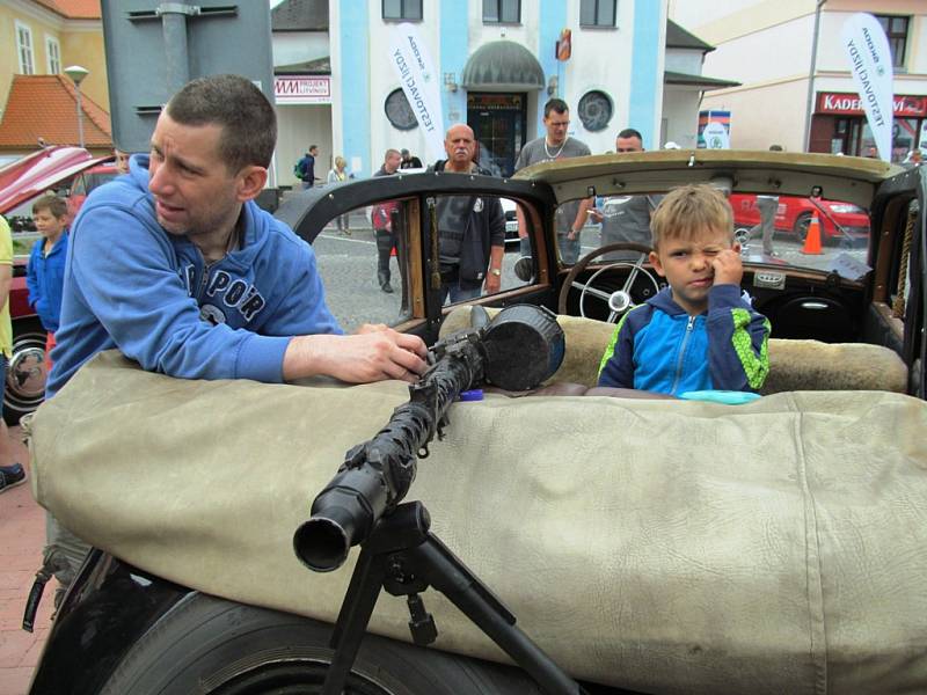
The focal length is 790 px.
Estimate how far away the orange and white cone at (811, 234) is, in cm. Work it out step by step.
Edge pixels: (816, 214), (807, 254)
True size ≈ 21.2 cm
Size in pixels = √((816 − 807)² + (254 − 214)²) = 41 px
Depth = focal length × true size ÷ size in pixels = 790 × 21.2 ÷ 41 = 408.5 cm
